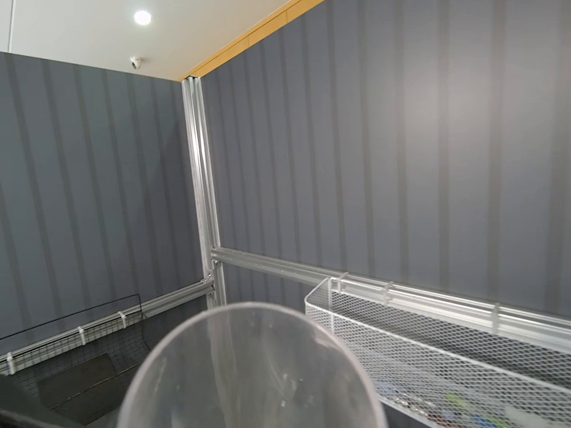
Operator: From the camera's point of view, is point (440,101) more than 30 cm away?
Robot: yes
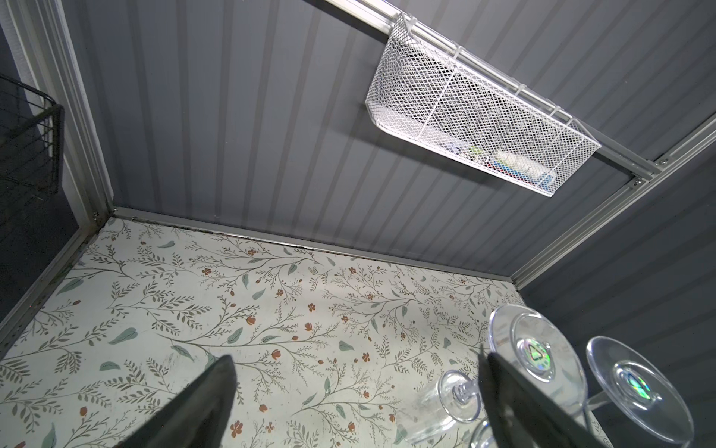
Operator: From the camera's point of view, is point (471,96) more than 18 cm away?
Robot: yes
